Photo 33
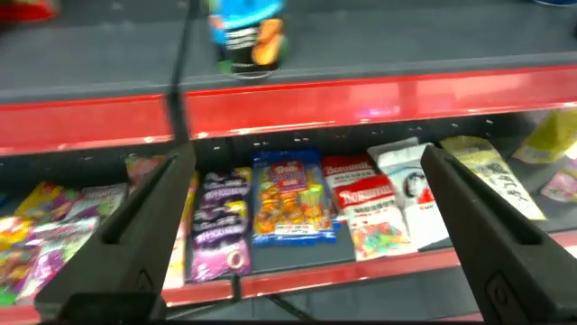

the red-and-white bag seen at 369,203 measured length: 16 cm.
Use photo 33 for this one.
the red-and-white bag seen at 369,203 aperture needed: 11 cm.
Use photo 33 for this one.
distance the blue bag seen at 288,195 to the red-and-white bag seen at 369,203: 17 cm.
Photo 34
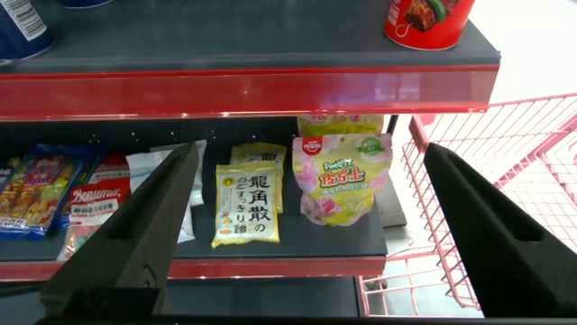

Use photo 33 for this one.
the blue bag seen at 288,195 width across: 16 cm.
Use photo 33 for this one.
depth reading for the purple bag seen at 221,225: 59 cm.
